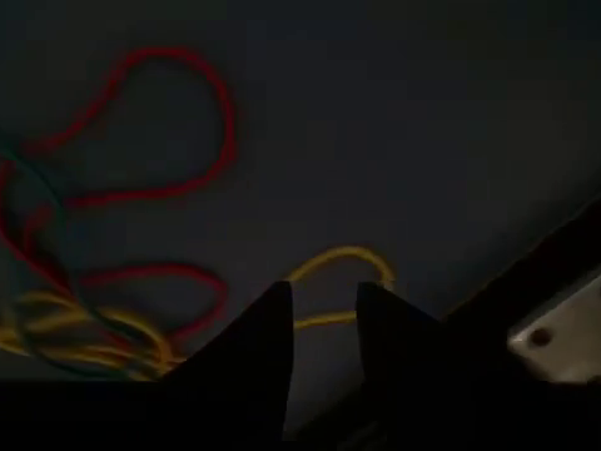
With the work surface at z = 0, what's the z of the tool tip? Approx. 30 mm
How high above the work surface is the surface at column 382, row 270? Approx. 0 mm
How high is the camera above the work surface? Approx. 109 mm
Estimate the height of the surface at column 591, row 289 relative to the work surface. Approx. 16 mm
